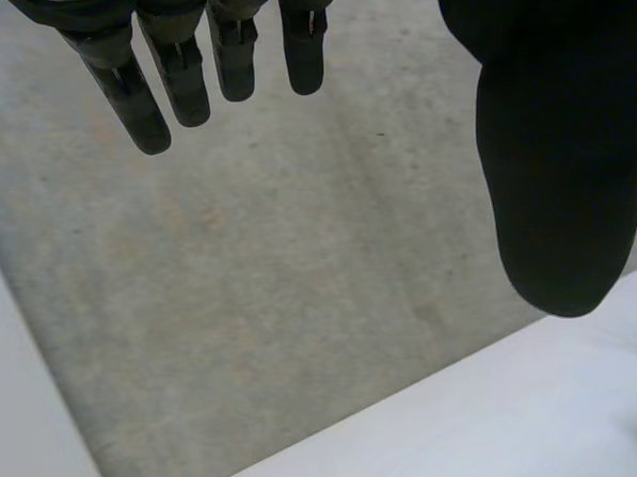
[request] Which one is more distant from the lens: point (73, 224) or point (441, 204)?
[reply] point (441, 204)
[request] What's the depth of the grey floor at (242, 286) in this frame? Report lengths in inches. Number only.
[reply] 27.1
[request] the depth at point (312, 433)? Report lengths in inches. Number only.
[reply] 27.7
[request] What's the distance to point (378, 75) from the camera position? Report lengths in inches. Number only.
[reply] 28.6
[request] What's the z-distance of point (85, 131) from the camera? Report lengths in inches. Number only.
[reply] 25.6
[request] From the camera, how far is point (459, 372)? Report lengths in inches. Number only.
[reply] 27.6
